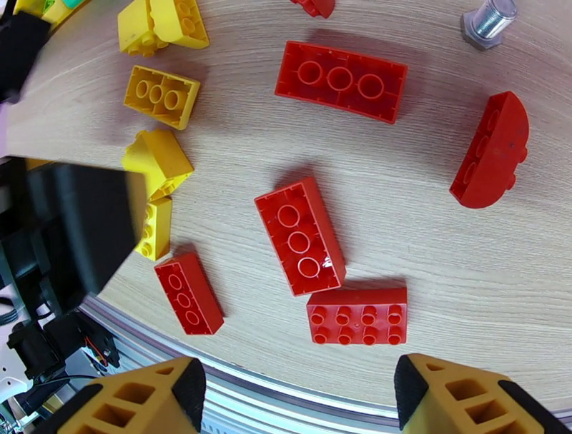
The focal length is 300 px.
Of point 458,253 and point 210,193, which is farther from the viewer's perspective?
point 210,193

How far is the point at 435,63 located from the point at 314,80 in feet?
0.23

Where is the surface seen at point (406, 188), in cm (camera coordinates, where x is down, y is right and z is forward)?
(-2.1, 6.3, 16.3)

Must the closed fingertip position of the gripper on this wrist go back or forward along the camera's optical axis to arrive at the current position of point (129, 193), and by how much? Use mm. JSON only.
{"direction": "forward", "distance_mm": 30}

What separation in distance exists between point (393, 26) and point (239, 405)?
359 mm

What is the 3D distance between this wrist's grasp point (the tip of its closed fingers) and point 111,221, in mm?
99

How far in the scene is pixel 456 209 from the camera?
0.513 feet

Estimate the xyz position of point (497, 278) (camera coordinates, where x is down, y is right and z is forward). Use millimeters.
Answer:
(34, 130, 158)

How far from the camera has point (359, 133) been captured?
162 mm

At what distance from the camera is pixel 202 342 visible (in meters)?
0.26

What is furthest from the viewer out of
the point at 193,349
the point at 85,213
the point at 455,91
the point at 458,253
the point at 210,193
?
the point at 193,349

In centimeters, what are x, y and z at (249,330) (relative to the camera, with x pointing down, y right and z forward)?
(8.5, -3.7, 23.2)

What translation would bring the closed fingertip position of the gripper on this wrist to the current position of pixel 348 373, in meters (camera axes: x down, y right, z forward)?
(0.069, 0.040, 0.126)

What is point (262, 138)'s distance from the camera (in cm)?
18.1

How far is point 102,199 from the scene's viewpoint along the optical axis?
0.10 meters

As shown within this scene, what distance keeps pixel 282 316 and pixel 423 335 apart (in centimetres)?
10.5

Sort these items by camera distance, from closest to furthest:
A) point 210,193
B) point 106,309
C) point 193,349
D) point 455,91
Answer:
point 455,91
point 210,193
point 193,349
point 106,309

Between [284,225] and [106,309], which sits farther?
[106,309]

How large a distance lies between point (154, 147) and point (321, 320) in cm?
15.6

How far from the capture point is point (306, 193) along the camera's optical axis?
15.8 cm

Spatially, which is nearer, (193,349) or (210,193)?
(210,193)

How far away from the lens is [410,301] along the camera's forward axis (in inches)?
7.17

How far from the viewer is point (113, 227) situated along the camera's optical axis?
0.11 metres

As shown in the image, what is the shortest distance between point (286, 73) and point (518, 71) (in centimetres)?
13.8

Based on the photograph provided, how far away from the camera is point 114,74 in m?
0.20

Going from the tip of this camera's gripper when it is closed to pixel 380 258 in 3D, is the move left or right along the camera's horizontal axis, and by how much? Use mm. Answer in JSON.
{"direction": "right", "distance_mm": 49}
